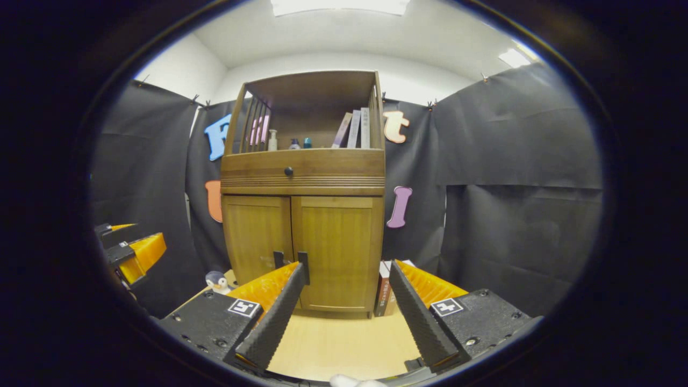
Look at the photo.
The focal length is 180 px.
Operator: Less than 200 mm from the camera: is that where the spot at 286,294 is?
Options: No | Yes
Robot: Yes
Operator: distance camera the spot at 281,124
Options: 1321 mm | 862 mm | 3099 mm | 2023 mm
Robot: 862 mm
Operator: How much further from the camera does the spot at 406,241 appear to be than the spot at 272,104?
Options: 589 mm | 1802 mm | 1030 mm | 337 mm
Robot: 337 mm
Operator: How far is it from the spot at 272,104 over to the spot at 286,294?
Options: 1512 mm | 2245 mm | 1018 mm
Robot: 1018 mm
Operator: Which is the far one, the spot at 246,268 or the spot at 479,234?
Options: the spot at 246,268 | the spot at 479,234
Robot: the spot at 479,234
Operator: How far off is the spot at 479,234 from the spot at 281,124?
Options: 4020 mm | 7069 mm | 1301 mm | 2287 mm
Robot: 1301 mm
Operator: What's the distance from my viewpoint to the spot at 268,246?
Options: 108 mm | 236 mm | 515 mm
Robot: 515 mm
